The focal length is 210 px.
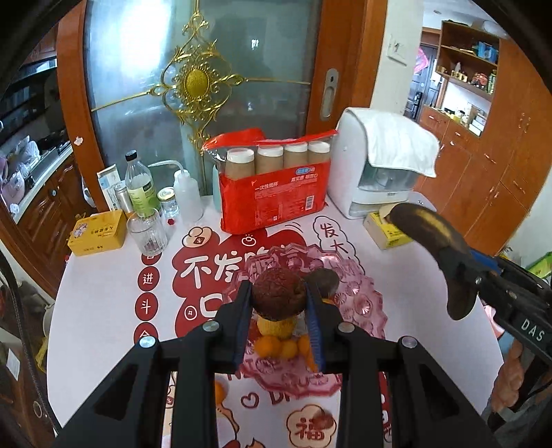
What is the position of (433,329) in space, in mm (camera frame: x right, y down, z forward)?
(360, 218, 344)

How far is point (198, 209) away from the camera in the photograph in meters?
0.51

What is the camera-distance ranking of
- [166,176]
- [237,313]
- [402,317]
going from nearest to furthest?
[237,313]
[402,317]
[166,176]

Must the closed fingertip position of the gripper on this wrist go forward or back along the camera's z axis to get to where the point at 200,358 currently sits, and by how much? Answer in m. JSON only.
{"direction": "back", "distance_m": 0.070}

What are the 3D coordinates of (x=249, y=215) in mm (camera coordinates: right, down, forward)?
(-54, -40, 464)

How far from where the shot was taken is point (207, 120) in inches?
18.50

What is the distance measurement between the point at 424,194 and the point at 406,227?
213.1cm

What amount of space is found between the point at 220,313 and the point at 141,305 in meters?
0.37

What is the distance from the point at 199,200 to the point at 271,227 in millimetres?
194

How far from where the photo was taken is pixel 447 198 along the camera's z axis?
57.15 inches

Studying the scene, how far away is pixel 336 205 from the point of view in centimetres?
58.9

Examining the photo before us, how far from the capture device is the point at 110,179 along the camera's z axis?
0.45 metres

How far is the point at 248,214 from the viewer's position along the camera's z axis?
1.508 feet

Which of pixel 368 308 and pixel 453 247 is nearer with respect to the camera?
pixel 453 247

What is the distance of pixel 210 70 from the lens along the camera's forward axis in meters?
0.37

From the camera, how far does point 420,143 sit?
0.42 meters

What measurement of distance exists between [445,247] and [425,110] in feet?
7.43

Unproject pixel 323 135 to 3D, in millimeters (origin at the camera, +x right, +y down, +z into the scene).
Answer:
(117, -234, 459)

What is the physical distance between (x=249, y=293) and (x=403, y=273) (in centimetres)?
48.3

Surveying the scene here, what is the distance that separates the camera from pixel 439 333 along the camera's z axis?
0.34 meters

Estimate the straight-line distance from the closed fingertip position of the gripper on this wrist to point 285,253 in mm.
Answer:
266

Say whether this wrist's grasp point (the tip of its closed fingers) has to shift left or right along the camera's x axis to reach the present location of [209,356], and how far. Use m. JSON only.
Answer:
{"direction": "left", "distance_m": 0.024}

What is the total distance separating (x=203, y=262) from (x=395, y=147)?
50.2 cm

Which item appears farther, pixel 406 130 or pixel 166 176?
pixel 166 176

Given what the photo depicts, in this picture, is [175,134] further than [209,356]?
Yes

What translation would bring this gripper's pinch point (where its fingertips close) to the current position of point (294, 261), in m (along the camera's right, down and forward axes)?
(0.037, 0.019, 0.271)

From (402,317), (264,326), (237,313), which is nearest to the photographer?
(237,313)
